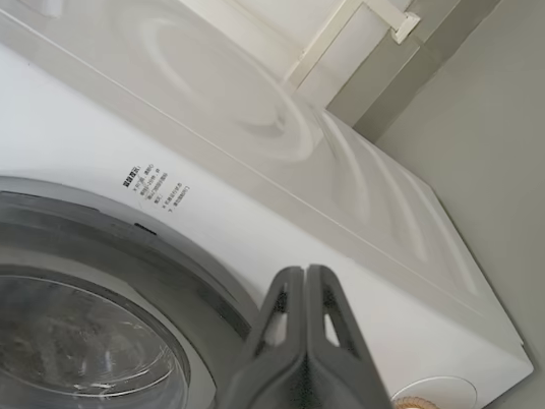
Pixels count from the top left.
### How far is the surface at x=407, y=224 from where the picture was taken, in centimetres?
66.1 cm.

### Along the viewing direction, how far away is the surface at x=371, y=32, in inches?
52.7 in.

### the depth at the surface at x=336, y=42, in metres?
1.358 m.

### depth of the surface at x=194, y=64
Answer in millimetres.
613 mm.

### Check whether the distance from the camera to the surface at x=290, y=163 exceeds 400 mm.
Yes.

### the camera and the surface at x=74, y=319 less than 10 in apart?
No.

